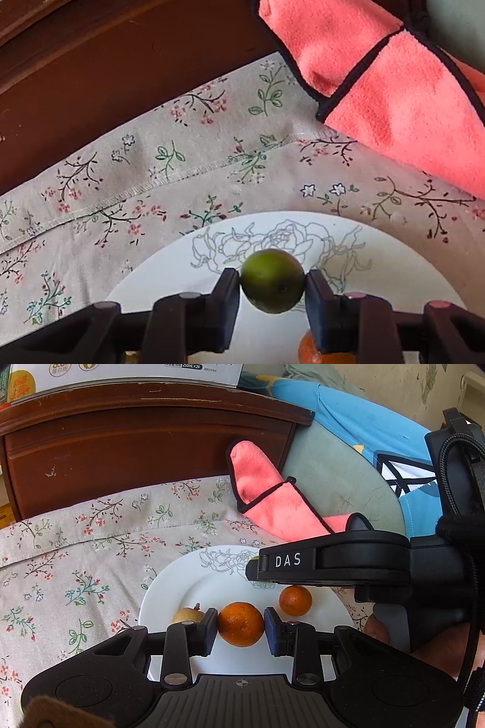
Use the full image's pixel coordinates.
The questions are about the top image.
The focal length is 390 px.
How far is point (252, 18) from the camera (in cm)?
27.1
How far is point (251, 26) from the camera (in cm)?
27.5
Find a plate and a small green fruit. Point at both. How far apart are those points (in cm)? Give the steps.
Plate: pixel (406, 259), depth ≈ 17.8 cm
Small green fruit: pixel (272, 287), depth ≈ 13.3 cm
Offset in the image plane ≈ 6.5 cm
Depth offset = 17.8 − 13.3 = 4.5 cm
Total distance = √(offset in the image plane² + depth offset²) = √(6.5² + 4.5²) = 7.9 cm
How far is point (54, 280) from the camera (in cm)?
25.0
